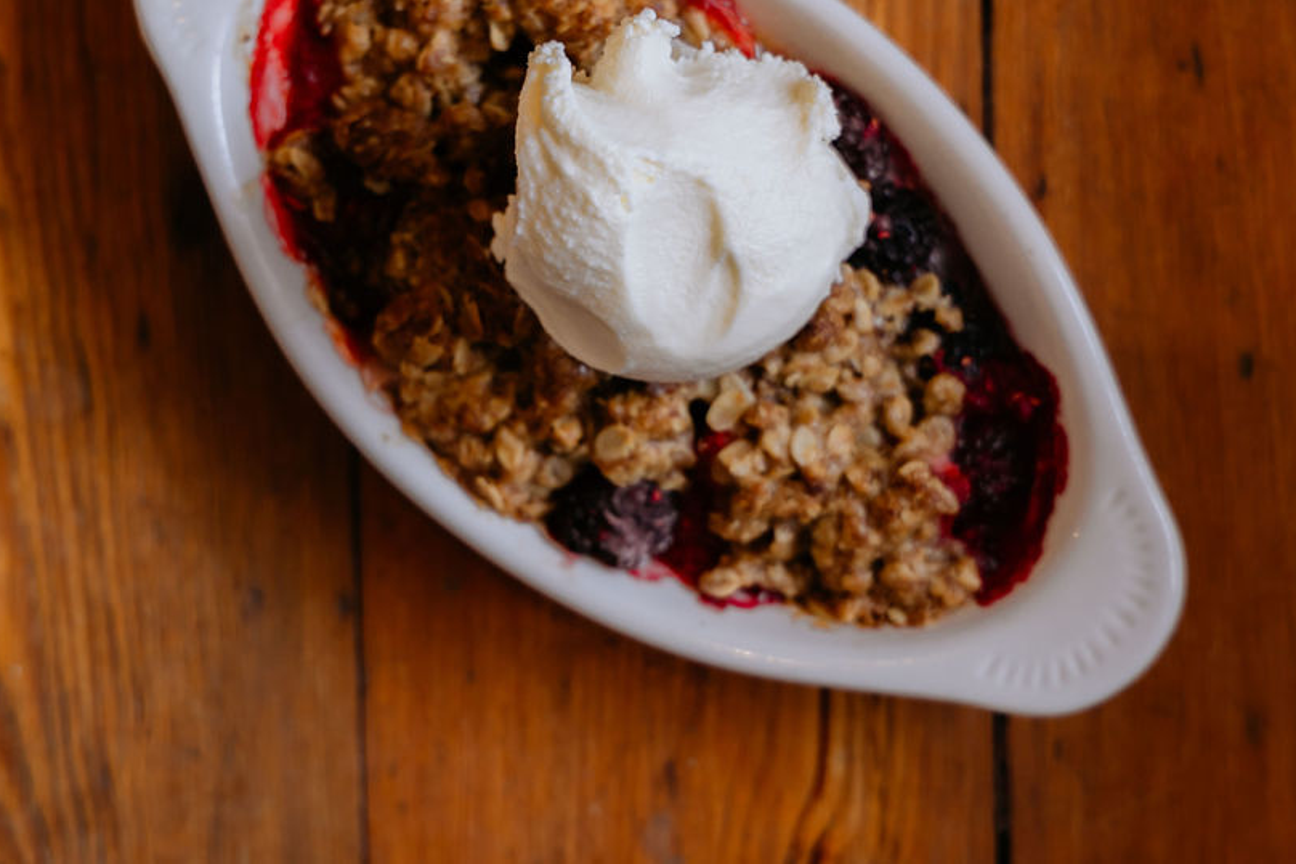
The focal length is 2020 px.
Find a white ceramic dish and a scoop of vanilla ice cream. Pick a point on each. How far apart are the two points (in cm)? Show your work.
White ceramic dish: pixel (1011, 246), depth ≈ 34.4 cm
Scoop of vanilla ice cream: pixel (676, 204), depth ≈ 31.5 cm
Gap across the image ≈ 5.8 cm
Depth gap = 34.4 - 31.5 = 2.9 cm
Total distance = sqrt(gap across the image^2 + depth gap^2) = sqrt(5.8^2 + 2.9^2) = 6.5 cm
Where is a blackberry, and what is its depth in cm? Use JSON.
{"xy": [613, 520], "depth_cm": 34.5}
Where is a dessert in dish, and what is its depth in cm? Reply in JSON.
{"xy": [573, 441], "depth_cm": 34.0}
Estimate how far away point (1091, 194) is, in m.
0.385
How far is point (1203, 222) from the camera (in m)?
0.385
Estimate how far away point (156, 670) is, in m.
0.392
